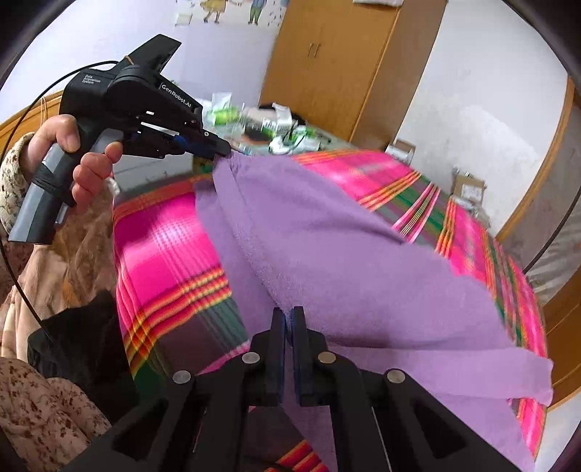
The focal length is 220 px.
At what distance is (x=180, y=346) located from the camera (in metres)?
0.13

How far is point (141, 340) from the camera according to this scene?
0.421 feet

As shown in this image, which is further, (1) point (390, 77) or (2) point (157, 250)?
(1) point (390, 77)

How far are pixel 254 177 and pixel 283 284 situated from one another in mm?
137

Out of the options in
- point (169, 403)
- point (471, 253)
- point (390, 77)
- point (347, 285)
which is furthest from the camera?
point (390, 77)

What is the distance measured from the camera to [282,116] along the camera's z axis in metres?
0.74

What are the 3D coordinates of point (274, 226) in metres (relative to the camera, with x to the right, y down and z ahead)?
(-0.012, -0.025, 0.195)

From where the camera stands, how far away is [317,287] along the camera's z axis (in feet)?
0.53

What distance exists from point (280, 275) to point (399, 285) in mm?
103

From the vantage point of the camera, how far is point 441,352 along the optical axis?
0.443ft

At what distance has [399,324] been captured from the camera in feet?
0.48

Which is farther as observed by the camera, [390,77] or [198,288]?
[390,77]

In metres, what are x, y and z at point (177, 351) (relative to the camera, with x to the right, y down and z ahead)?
(-0.077, 0.067, 0.130)

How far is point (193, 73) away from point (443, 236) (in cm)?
148.1

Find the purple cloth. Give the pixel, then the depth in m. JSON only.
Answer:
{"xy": [327, 247], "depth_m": 0.191}

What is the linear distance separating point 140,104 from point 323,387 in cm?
22.8

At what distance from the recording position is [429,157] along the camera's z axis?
3.791 ft

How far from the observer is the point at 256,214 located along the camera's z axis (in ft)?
0.66
